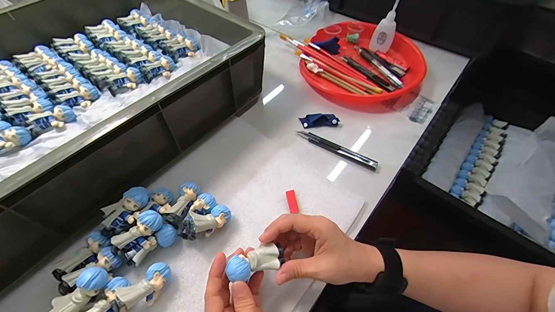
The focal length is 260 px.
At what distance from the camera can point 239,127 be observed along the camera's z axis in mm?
448

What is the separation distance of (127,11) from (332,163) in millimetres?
565

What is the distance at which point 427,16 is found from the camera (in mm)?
551

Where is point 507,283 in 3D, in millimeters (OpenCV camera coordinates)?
(249, 137, 277)

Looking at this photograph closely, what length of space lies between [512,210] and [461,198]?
0.085 m

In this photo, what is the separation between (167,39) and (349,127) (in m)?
0.401

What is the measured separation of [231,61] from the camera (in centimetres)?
38.0

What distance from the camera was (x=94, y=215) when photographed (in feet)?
1.187

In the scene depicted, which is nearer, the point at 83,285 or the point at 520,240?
the point at 83,285

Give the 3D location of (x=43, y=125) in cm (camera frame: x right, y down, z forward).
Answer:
(-36.0, -4.6, 39.4)

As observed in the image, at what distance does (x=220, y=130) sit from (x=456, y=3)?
52.9cm

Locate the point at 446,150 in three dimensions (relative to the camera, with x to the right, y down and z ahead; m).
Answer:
(0.427, -0.013, 0.650)

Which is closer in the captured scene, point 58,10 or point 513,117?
point 58,10

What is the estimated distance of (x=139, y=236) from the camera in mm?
303

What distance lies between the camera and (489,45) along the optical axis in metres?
0.567

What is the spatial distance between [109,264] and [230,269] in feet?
0.502

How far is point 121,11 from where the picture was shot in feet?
1.870

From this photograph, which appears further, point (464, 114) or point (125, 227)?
point (464, 114)

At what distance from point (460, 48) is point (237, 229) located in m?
0.594

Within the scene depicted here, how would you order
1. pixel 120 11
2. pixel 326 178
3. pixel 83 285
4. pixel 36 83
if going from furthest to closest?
pixel 120 11
pixel 36 83
pixel 326 178
pixel 83 285

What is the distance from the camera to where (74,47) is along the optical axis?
503mm

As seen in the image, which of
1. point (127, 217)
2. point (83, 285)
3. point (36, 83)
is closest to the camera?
point (83, 285)

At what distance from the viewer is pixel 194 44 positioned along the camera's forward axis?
520mm
